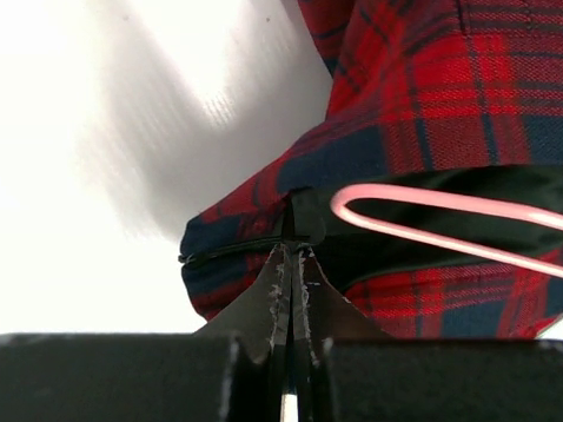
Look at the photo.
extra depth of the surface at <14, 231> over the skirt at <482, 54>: 0.100 m
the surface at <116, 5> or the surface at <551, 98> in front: the surface at <551, 98>
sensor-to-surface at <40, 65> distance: 0.213 m
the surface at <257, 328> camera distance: 0.081 m
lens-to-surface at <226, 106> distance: 0.238 m
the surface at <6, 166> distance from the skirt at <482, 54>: 0.210 m
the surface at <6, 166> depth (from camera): 0.219 m
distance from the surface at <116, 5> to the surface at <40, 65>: 0.044 m
